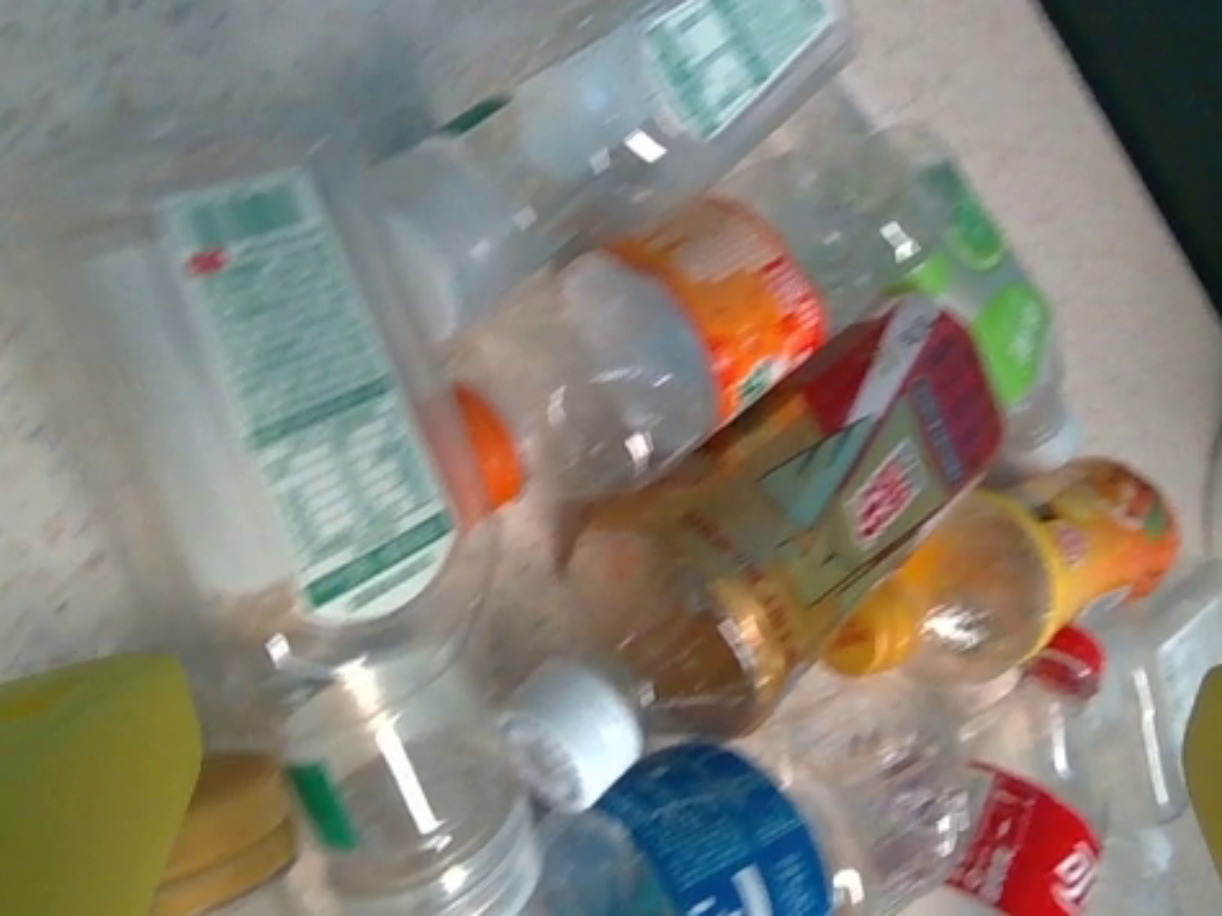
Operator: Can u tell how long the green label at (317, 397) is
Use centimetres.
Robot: 7.6 cm
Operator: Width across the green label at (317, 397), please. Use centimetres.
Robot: 2.7 cm
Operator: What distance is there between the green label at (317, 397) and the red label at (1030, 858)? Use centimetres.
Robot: 28.0 cm
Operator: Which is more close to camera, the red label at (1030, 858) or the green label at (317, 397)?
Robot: the green label
